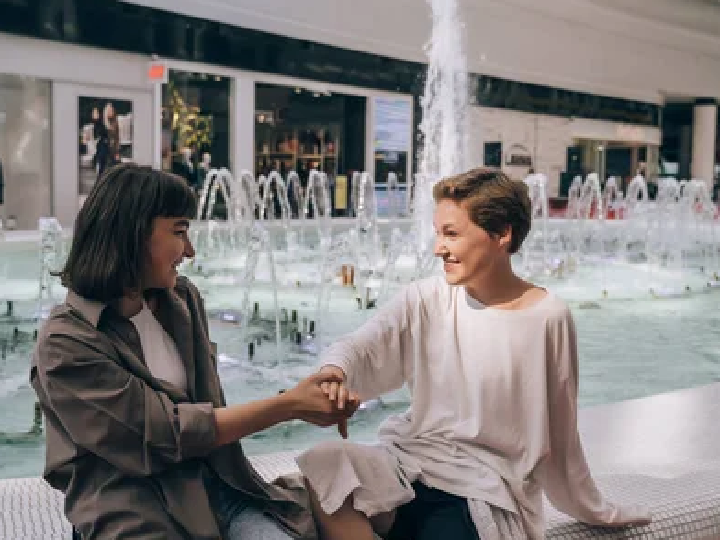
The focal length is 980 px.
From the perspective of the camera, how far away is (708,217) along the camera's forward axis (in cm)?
2189

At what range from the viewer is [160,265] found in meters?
1.85

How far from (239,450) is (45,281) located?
7.96m

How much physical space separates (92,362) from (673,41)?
35.0 meters

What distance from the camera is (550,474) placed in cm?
218

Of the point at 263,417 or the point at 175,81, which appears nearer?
the point at 263,417

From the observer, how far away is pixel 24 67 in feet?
54.3

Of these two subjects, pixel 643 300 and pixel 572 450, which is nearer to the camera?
pixel 572 450

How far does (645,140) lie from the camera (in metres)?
34.5

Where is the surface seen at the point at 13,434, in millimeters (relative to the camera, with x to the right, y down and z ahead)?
(-1625, 772, 4554)

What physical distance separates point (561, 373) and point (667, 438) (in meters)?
1.29

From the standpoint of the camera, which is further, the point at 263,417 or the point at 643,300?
the point at 643,300

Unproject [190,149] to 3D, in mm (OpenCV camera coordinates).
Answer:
(-3534, -2501, 20268)

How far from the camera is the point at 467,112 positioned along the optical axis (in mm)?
27434

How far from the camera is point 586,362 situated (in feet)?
22.3

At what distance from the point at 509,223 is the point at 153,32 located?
1748cm

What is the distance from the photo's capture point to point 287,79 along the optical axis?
2166cm

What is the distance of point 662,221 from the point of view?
769 inches

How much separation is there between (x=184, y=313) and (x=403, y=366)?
553 millimetres

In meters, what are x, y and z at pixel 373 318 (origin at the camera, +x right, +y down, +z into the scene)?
(0.03, 0.11, 2.23)

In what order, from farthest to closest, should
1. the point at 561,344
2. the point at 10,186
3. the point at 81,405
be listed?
1. the point at 10,186
2. the point at 561,344
3. the point at 81,405

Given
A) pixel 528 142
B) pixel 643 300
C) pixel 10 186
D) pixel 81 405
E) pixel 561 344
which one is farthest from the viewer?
pixel 528 142

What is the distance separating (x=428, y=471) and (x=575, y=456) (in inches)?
12.8
